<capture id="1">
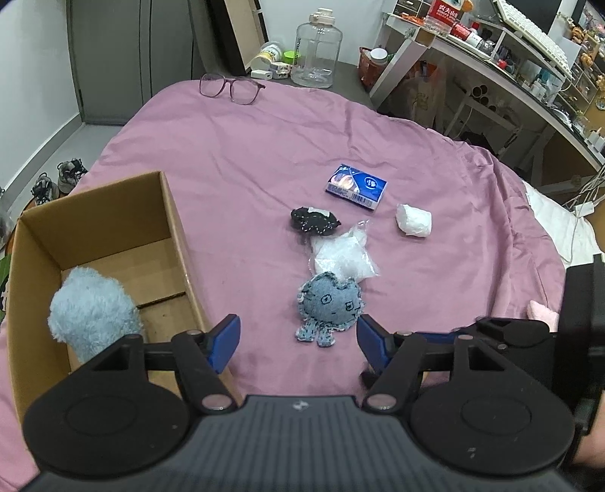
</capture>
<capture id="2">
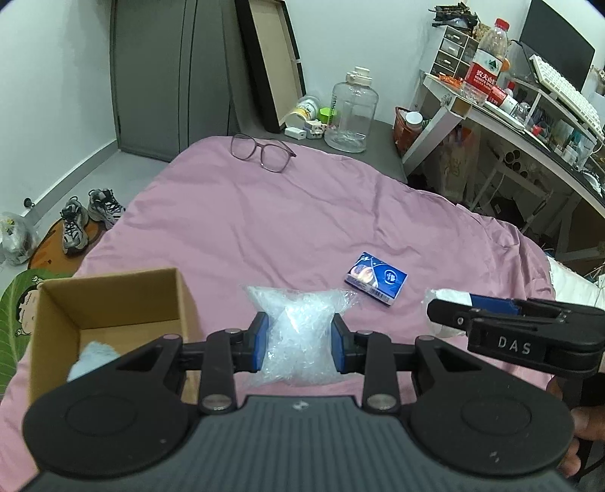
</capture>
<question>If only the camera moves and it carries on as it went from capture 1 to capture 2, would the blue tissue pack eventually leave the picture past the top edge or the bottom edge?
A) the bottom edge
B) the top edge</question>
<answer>A</answer>
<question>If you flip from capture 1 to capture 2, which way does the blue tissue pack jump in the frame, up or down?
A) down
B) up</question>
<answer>A</answer>
